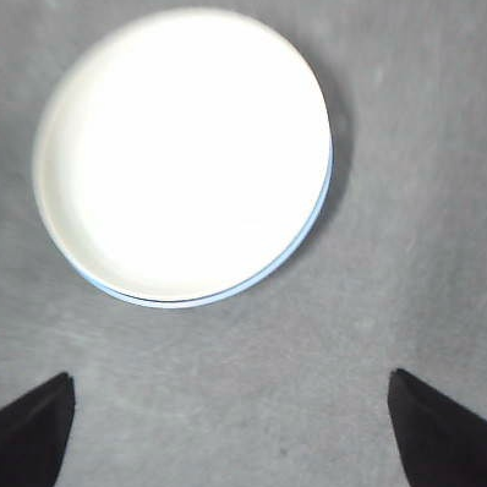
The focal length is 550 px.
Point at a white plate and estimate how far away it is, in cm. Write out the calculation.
Pixel: (185, 157)
Endpoints: (38, 206), (326, 110)
Size in pixels = sqrt((326 - 38)**2 + (206 - 110)**2) = 304 px
True size ~ 20.5 cm
Distance from the camera = focal length * true size / size in pixels = 550 * 20.5 / 304 = 37.1 cm
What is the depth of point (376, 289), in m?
0.341
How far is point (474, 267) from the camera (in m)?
0.330
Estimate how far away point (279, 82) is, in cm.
37.8
